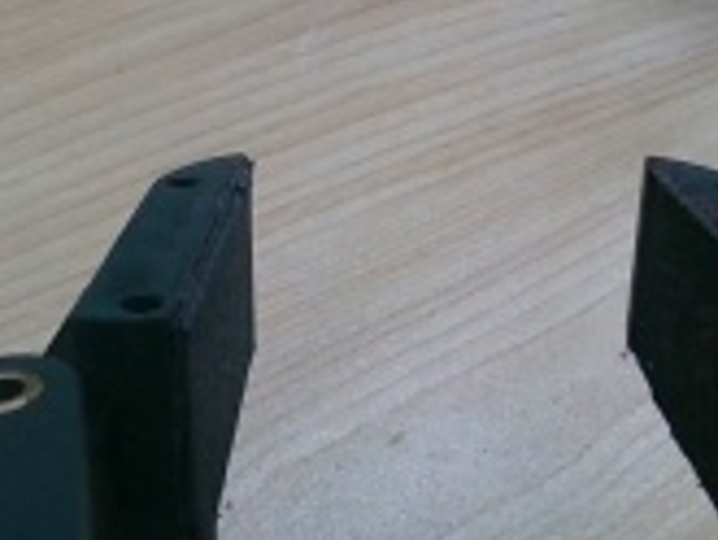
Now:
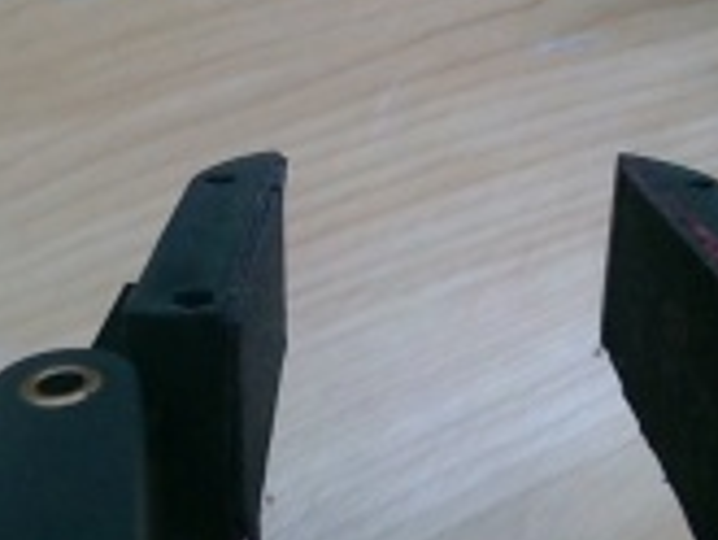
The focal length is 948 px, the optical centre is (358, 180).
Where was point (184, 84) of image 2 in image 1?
[105, 38]
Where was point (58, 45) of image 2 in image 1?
out of view
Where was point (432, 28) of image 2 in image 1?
out of view
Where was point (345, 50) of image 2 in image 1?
out of view
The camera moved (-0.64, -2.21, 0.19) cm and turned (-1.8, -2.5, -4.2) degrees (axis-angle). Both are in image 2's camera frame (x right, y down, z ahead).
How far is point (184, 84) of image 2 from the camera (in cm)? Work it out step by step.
Same point in image 1: (105, 38)
Lens distortion: small
With the camera's turn undone = (105, 38) rotated by (1.8, 2.5, 4.2) degrees = (160, -8)
Parallax in y = -8 - 84 = -92 px
Pixels from centre = -8 - 180 = -188 px
Depth = (focal length · move down - pixels from centre · move ahead) / parallax = (948 · (-2.21) - (-188) · 0.19) / (-92) = (-2095.08 - (-35.72)) / (-92) = -2059.36 / (-92) = 22.4 cm
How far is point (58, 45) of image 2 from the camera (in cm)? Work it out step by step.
Same point in image 1: out of view, so can't triangulate
Depth ≈ 23.2 cm
